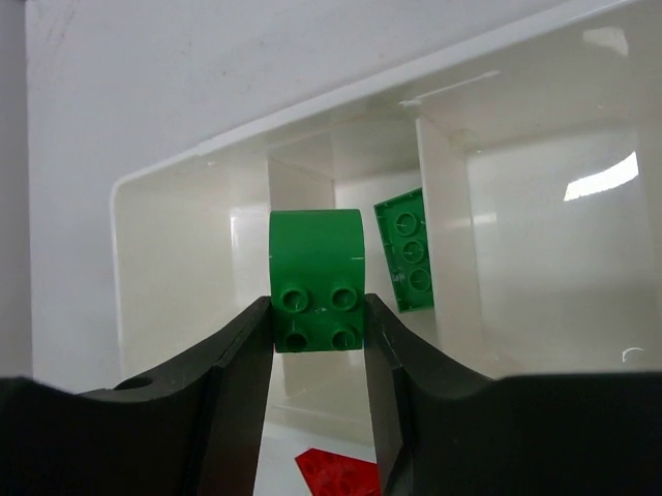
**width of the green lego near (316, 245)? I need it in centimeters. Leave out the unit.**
3.1

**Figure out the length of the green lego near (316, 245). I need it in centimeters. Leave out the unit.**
4.8

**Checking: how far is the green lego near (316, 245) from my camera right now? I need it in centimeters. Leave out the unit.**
13.3

